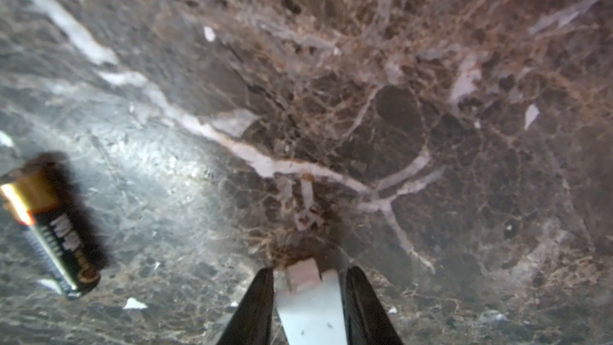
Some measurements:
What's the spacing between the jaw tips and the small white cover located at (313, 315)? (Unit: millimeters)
It's 20 millimeters.
